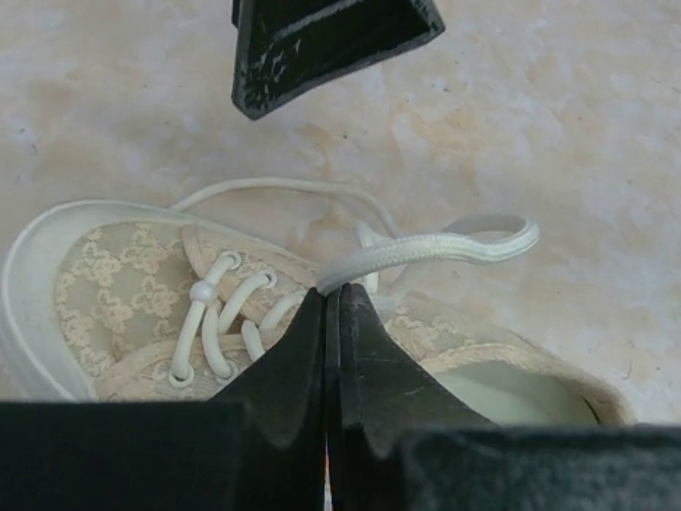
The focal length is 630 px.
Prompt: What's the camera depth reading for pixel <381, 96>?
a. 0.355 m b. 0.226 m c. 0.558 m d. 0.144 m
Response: a

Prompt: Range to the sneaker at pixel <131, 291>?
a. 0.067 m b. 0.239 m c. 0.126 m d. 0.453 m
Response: b

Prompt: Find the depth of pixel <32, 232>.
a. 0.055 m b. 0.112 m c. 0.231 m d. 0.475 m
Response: c

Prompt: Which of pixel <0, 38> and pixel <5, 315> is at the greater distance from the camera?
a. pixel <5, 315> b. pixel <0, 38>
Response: b

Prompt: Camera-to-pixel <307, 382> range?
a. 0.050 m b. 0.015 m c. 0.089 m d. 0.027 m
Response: c

